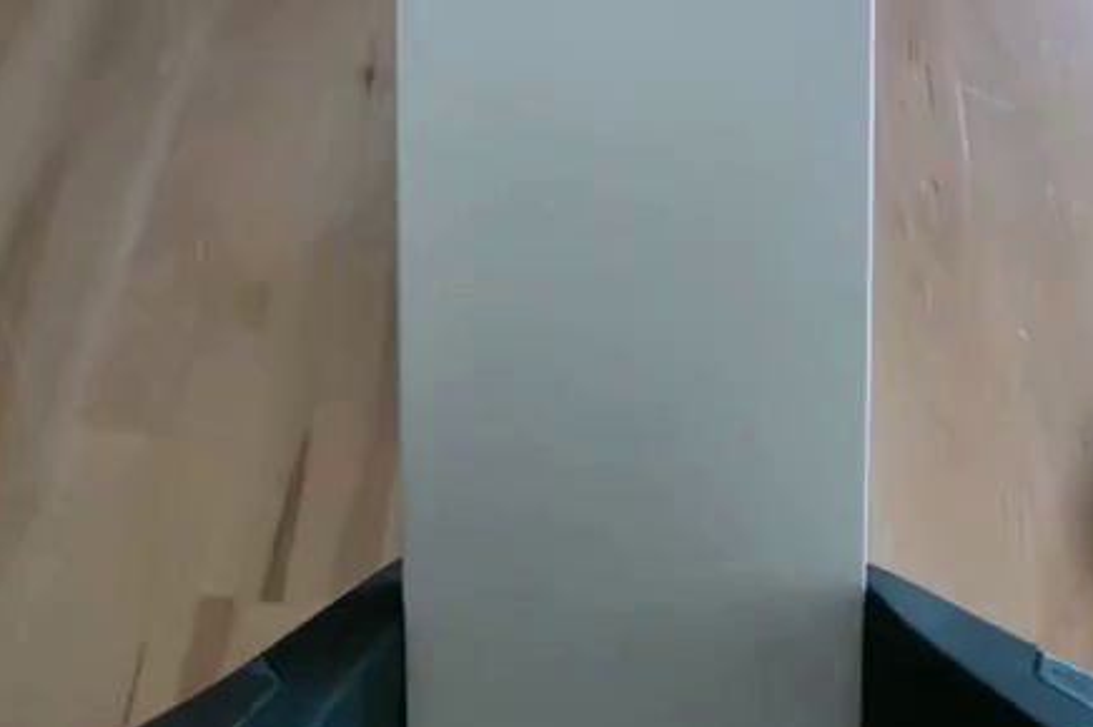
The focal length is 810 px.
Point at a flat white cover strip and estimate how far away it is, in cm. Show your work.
Position in the image: (630, 427)
Edge pixels: (402, 451), (866, 451)
Size in pixels = 866 − 402 = 464 px
Actual size ≈ 4.8 cm
Depth = focal length × actual size ÷ size in pixels = 810 × 4.8 ÷ 464 = 8.4 cm
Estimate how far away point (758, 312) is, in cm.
8.4
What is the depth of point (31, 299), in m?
0.23
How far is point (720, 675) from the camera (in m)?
0.09
